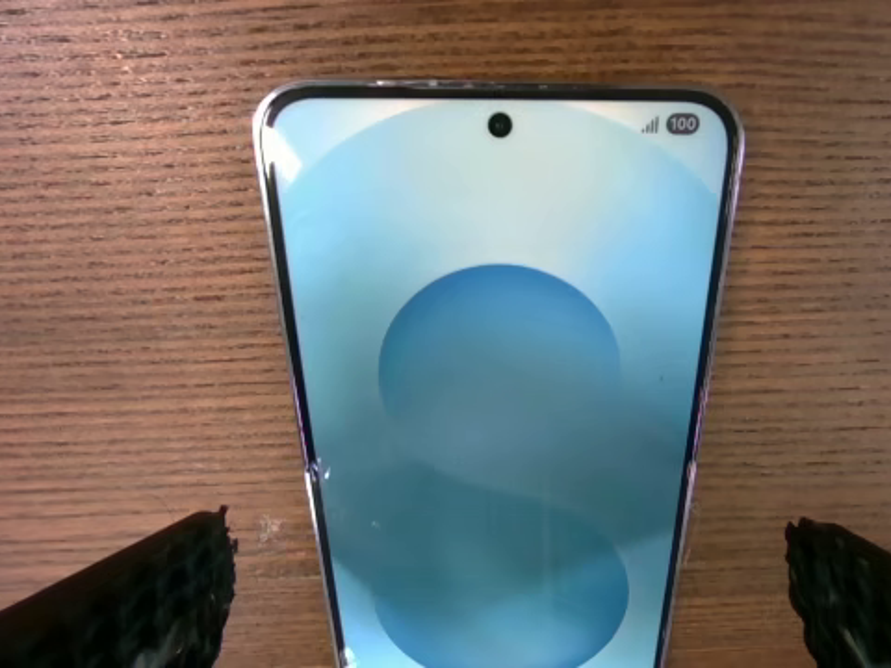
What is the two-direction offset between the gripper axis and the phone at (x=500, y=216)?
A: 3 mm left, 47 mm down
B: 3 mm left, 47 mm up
B

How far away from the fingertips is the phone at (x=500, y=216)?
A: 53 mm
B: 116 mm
A

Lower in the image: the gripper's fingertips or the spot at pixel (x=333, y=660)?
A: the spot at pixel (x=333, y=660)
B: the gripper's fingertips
A

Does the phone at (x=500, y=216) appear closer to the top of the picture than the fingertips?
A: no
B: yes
B

